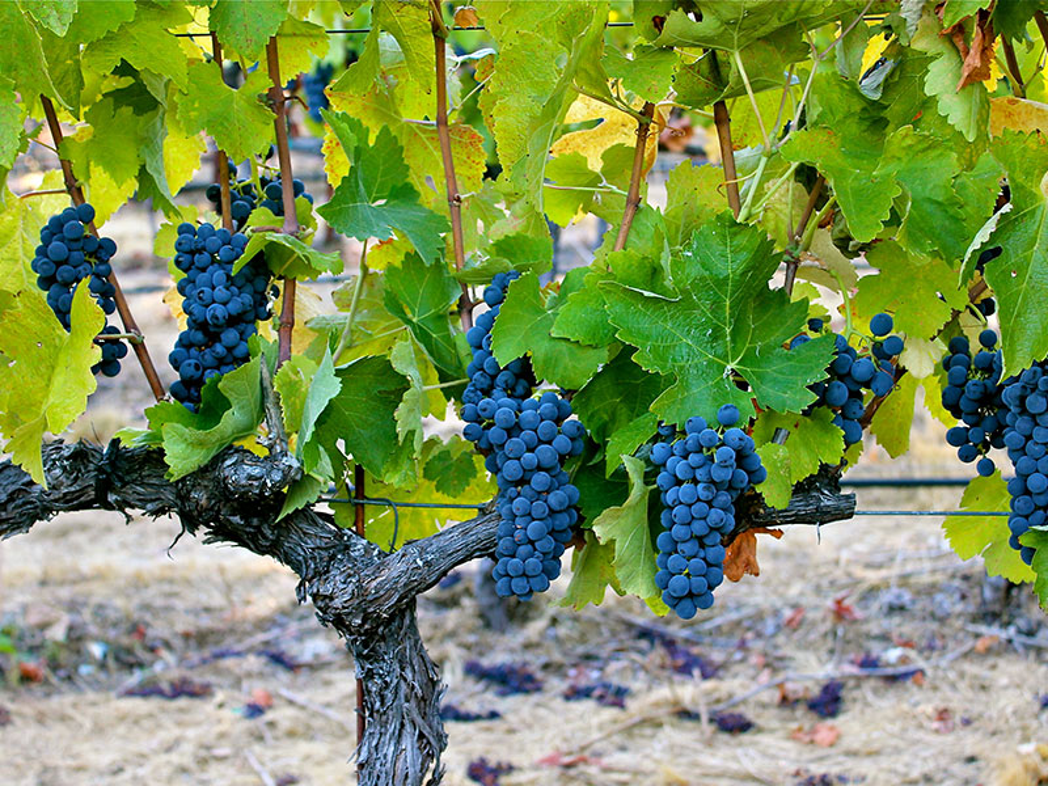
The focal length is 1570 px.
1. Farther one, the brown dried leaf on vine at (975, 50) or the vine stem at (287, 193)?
The vine stem.
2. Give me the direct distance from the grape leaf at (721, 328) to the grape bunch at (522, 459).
15.5 cm.
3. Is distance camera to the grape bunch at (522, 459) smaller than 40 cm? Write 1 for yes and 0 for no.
0
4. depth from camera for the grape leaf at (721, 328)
101.6 cm.
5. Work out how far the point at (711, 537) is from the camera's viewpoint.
97.8 cm.
